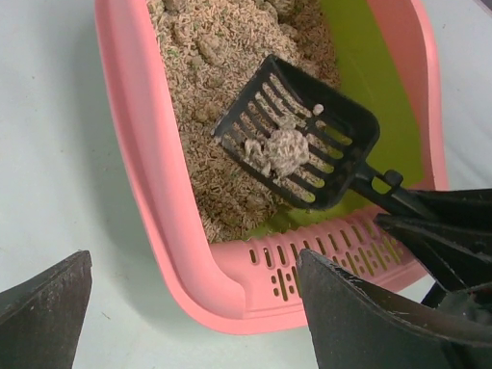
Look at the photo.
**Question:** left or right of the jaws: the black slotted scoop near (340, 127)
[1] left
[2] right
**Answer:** 2

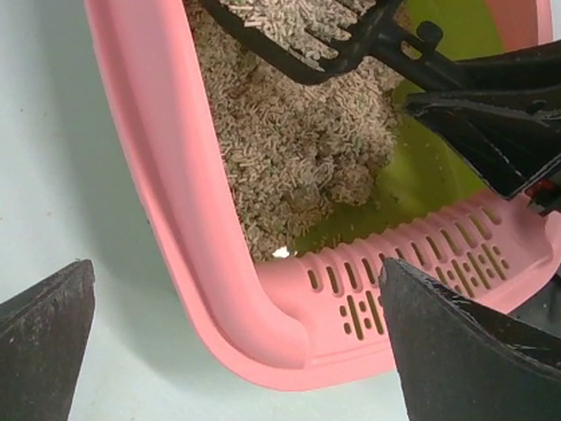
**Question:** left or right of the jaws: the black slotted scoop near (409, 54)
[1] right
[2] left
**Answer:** 1

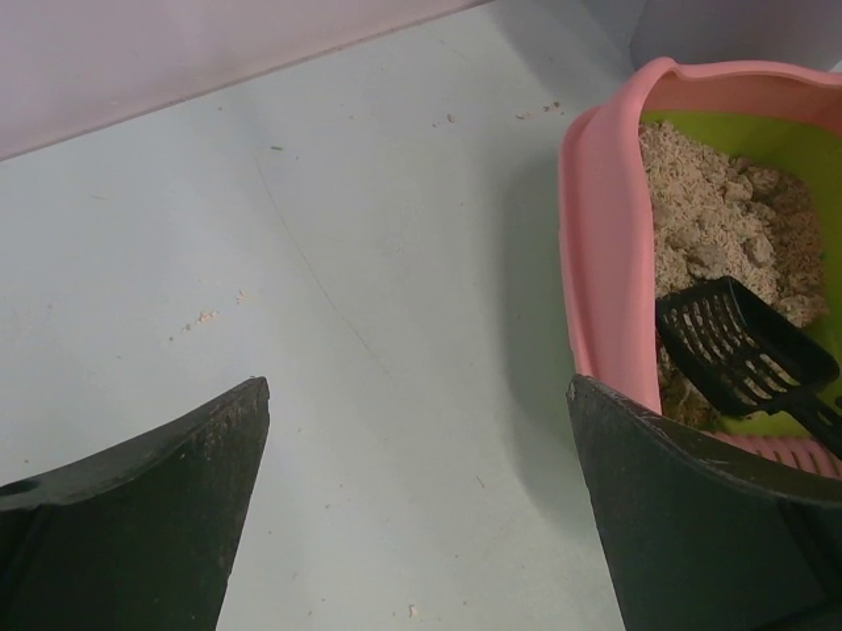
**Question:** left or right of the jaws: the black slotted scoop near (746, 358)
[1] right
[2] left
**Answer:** 1

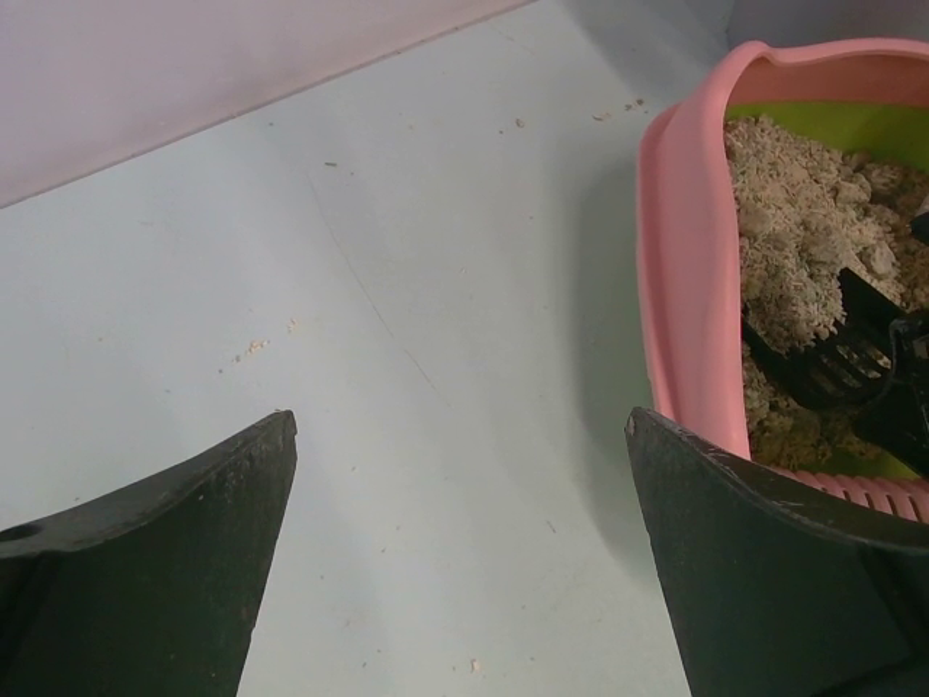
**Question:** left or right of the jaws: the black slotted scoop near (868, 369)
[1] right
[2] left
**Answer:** 1

